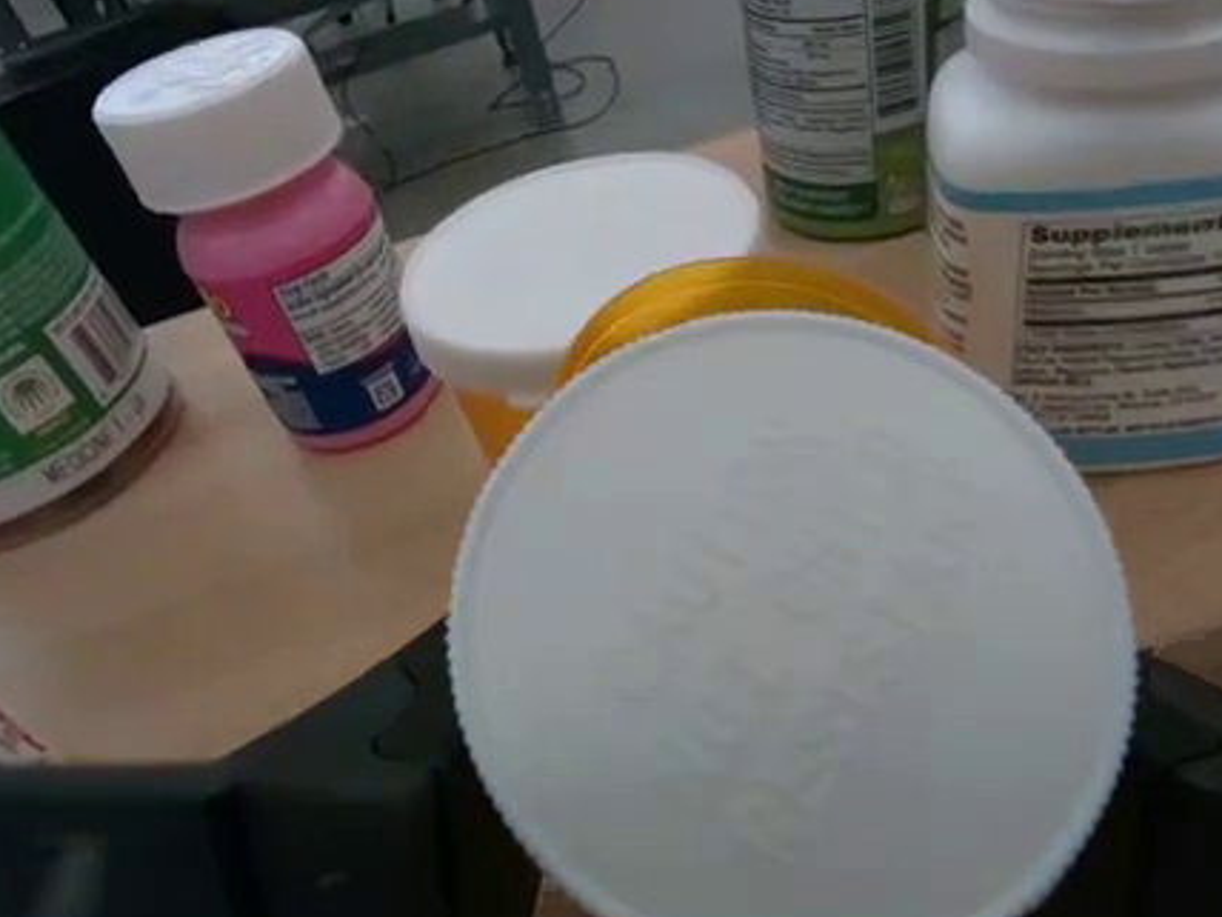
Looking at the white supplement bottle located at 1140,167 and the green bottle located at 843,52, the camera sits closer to the white supplement bottle.
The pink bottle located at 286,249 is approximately 3.6 cm in width.
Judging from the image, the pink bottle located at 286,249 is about 8.1 cm long.
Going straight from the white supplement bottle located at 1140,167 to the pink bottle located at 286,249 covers 13.8 cm.
